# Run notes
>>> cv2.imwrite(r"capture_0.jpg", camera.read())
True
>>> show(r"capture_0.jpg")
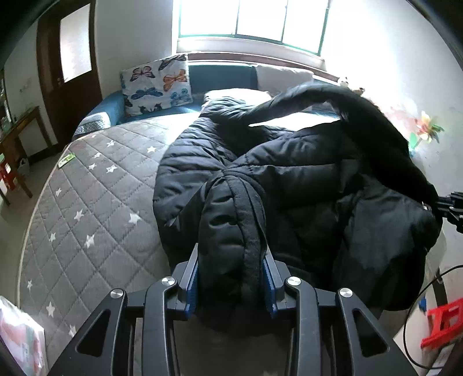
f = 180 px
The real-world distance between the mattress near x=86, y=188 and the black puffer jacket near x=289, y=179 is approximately 39 cm.
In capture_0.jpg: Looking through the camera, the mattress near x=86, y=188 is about 29 cm away.
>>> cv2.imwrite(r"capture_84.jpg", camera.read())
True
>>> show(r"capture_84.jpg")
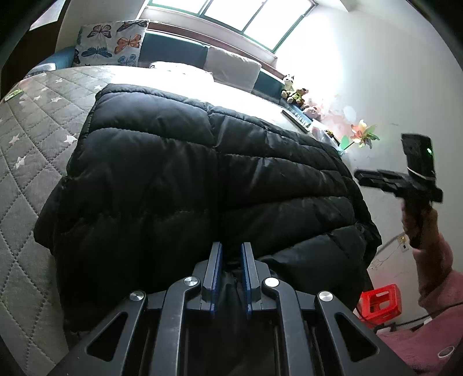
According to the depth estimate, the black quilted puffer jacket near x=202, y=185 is 12 cm from the camera.
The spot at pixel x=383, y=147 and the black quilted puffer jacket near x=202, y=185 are 207 cm apart.
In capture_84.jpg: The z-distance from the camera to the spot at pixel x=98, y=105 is 10 cm.
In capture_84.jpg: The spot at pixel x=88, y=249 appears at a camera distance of 6 cm.
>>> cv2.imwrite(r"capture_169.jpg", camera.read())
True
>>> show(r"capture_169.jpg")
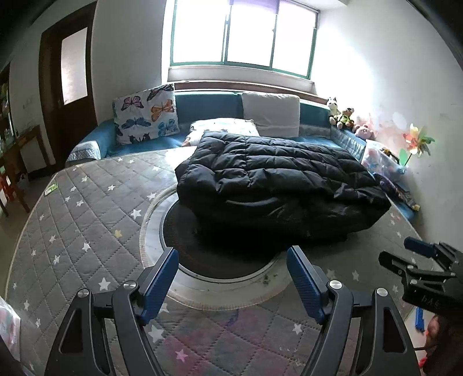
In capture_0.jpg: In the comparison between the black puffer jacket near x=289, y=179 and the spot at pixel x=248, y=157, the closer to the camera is the black puffer jacket near x=289, y=179.
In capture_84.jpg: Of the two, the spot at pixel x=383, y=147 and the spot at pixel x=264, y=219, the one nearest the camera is the spot at pixel x=264, y=219.
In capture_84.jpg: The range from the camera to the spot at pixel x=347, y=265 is 13 cm.
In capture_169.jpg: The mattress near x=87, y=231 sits 26 cm from the camera.
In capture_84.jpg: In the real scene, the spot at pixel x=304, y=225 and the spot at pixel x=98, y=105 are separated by 20 cm, point to point.
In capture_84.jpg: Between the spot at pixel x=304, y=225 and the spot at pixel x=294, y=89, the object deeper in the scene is the spot at pixel x=294, y=89.
